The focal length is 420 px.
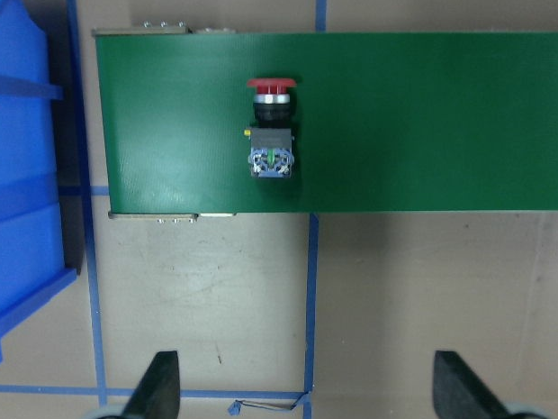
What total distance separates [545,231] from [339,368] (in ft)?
0.882

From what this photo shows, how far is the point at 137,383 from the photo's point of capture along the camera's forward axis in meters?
0.485

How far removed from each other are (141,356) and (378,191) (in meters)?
0.326

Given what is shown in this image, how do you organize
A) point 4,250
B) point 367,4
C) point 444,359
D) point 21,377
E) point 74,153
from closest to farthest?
point 444,359 → point 4,250 → point 367,4 → point 74,153 → point 21,377

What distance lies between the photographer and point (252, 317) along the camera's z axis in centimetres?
46.7

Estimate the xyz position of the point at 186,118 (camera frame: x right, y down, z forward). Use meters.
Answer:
(-0.079, -0.077, 0.355)

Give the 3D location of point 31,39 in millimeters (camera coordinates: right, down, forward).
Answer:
(-224, -154, 376)

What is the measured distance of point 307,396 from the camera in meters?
0.485

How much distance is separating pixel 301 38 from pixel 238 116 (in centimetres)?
8.2

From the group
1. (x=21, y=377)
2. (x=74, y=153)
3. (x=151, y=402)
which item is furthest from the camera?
(x=21, y=377)

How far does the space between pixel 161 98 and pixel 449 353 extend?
0.299 meters

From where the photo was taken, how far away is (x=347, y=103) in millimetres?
351

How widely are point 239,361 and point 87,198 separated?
0.808ft

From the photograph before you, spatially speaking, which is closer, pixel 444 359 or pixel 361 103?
pixel 444 359

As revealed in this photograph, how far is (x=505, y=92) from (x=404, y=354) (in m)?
0.294

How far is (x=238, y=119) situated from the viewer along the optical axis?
35.5 cm

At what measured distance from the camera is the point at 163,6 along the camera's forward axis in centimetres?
40.0

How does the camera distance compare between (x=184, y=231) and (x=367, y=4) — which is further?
(x=184, y=231)

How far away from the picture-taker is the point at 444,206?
0.368 meters

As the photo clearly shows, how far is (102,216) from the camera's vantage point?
445 mm

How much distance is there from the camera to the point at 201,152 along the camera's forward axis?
1.184ft

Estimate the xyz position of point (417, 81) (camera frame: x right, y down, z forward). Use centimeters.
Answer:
(11.5, -10.6, 34.7)

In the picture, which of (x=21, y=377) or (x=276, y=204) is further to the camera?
(x=21, y=377)
